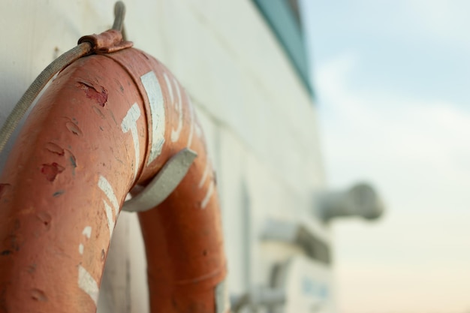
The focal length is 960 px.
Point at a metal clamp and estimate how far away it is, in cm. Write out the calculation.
Location: (162, 182)
Opposite edges: (127, 211), (194, 151)
Size in pixels = √((194 − 127)² + (211 − 151)²) = 90 px
Actual size ≈ 9.5 cm
Depth = focal length × actual size / size in pixels = 960 × 9.5 / 90 = 101.3 cm
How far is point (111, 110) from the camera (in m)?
0.89
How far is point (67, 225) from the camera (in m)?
0.80
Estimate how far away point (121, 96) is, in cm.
91.6
